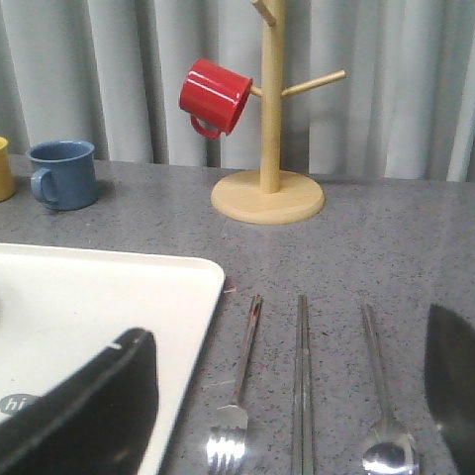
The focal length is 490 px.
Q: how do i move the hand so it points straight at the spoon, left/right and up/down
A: 6.3 cm right, then 17.7 cm down
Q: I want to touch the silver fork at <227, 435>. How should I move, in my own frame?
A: 4.2 cm left, then 16.9 cm down, then 15.3 cm forward
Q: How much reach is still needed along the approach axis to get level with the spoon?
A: 14.6 cm
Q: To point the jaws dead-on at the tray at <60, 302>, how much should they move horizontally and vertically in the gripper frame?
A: 20.4 cm left, then 14.5 cm down
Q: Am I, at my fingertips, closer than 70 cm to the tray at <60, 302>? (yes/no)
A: yes
